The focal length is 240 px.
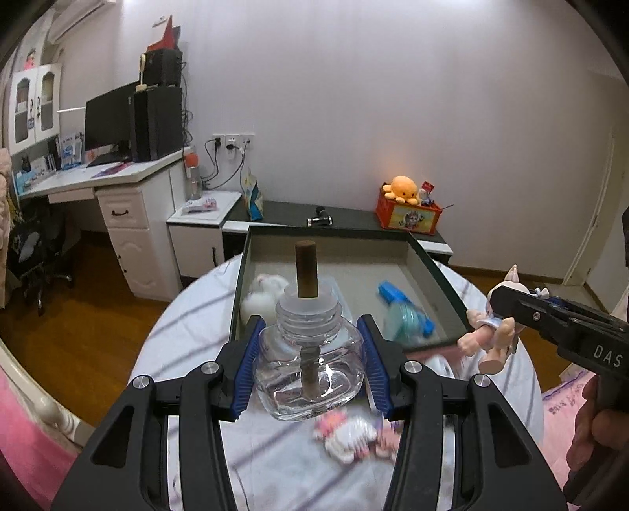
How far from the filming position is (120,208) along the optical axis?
32.37 inches

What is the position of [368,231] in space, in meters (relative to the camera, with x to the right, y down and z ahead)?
(0.102, -0.046, 0.399)

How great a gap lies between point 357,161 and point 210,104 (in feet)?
2.895

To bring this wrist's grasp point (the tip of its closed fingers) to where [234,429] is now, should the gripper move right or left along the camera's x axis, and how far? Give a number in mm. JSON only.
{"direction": "left", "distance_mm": 68}

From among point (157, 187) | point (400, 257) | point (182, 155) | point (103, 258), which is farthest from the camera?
point (103, 258)

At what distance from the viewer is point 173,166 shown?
1.018m

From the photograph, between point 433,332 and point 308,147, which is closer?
point 433,332

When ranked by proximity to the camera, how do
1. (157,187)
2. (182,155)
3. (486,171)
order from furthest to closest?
1. (486,171)
2. (182,155)
3. (157,187)

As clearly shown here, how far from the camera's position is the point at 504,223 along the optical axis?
1387 millimetres

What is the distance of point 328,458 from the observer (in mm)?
161

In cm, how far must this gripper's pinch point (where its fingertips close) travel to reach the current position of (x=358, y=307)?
20.6

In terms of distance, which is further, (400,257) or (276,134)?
(276,134)

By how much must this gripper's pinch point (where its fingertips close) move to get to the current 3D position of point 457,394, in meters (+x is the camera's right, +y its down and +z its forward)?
(0.051, 0.011, -0.069)

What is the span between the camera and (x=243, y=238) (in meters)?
1.107

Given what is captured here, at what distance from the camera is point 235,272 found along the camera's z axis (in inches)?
14.18

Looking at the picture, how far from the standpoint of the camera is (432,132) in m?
1.109

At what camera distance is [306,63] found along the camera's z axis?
3.080 ft

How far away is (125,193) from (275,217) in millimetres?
743

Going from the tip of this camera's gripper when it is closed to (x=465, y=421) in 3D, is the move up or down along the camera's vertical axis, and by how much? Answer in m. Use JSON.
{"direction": "down", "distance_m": 0.018}

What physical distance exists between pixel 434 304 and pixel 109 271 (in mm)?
1849

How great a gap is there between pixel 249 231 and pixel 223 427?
0.268 m

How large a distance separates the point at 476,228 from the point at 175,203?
1.934 m

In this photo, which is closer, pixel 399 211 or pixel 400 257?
pixel 400 257

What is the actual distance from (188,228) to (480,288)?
1.975 m

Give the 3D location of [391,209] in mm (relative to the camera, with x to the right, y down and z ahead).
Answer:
(423, -253, 1169)

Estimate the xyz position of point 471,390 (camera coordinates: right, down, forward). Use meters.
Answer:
(0.055, 0.044, 0.059)

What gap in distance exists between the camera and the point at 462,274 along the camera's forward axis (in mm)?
1625
